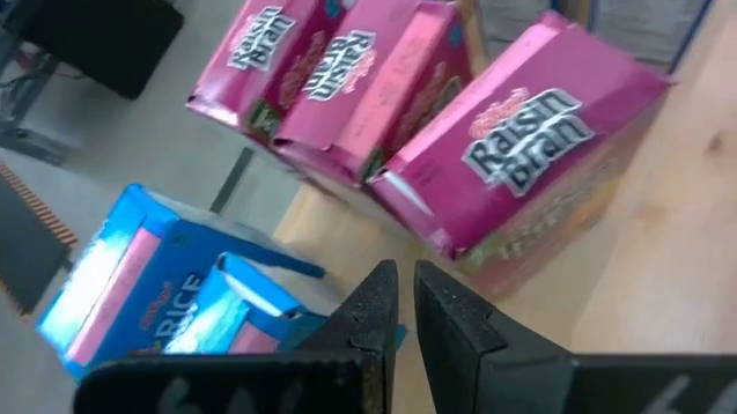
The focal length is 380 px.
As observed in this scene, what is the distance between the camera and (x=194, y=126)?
6.285 feet

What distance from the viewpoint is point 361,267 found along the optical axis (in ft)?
0.80

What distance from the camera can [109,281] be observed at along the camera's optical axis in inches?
5.65

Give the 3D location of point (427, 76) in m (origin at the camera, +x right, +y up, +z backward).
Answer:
(0.020, 0.044, -0.126)

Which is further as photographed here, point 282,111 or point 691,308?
point 691,308

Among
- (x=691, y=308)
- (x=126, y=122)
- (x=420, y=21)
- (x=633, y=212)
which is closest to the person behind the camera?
(x=420, y=21)

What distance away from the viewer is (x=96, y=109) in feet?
7.70

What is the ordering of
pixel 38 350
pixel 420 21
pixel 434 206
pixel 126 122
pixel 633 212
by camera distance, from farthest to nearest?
1. pixel 126 122
2. pixel 38 350
3. pixel 633 212
4. pixel 420 21
5. pixel 434 206

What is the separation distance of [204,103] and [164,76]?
2387 millimetres

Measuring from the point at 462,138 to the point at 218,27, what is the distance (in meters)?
2.38

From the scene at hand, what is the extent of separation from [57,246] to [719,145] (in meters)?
2.71

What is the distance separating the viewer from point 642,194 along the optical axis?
32.1 cm

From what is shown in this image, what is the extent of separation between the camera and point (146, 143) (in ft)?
6.68

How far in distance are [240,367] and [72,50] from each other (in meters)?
2.46

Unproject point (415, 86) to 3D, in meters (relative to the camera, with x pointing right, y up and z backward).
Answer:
(0.016, 0.040, -0.124)

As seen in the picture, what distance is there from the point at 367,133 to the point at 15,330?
9.034ft

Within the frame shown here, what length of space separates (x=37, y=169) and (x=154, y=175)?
1.15 metres

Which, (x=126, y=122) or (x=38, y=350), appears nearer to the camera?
(x=38, y=350)

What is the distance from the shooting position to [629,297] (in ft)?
0.99

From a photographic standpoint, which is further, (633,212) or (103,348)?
(633,212)

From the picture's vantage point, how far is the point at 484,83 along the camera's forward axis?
110 mm

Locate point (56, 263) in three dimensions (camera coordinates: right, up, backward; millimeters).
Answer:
(-1708, -307, -2037)

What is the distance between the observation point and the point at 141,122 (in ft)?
6.94
